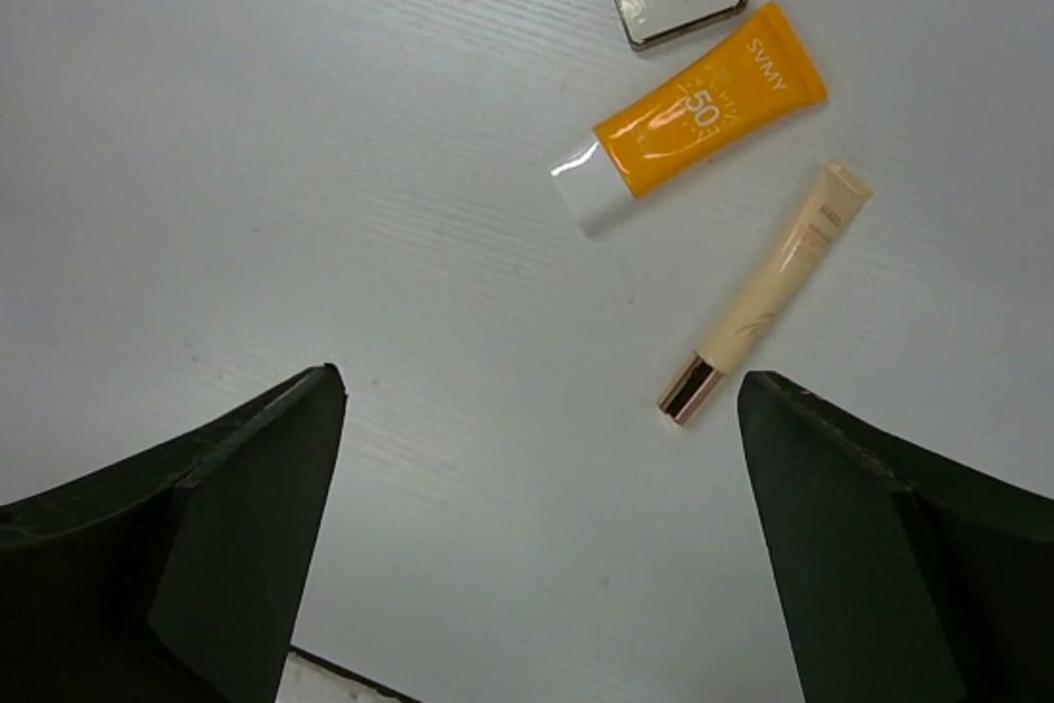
Prompt: Which lateral direction should the slim cream tube seen at <763, 292> be displaced in so that it is horizontally centred in the frame, the camera remaining stationary?
Response: left

Prompt: in the picture, is the orange tube seen at <695, 121> down or up relative to the slim cream tube seen at <763, 292>?
Response: up

Prompt: Considering the gripper fingers open to 0.31 inches, is the slim cream tube seen at <763, 292> too wide to fit between them? Reply YES or NO.
Response: YES

